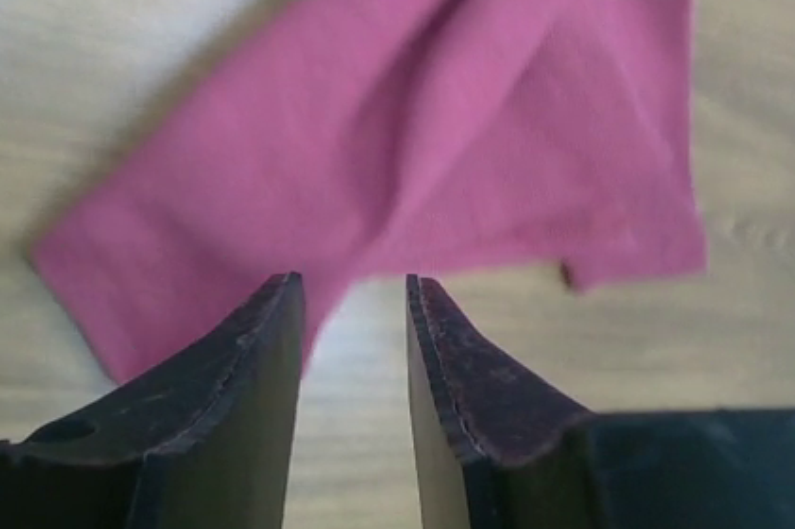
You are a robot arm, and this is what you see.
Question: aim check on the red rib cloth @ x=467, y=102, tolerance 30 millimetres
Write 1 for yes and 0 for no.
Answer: 0

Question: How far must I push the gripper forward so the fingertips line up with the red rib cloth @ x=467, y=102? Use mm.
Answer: about 110 millimetres

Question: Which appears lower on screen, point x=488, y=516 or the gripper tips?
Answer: point x=488, y=516

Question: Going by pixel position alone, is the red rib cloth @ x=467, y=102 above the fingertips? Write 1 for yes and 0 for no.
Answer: 1

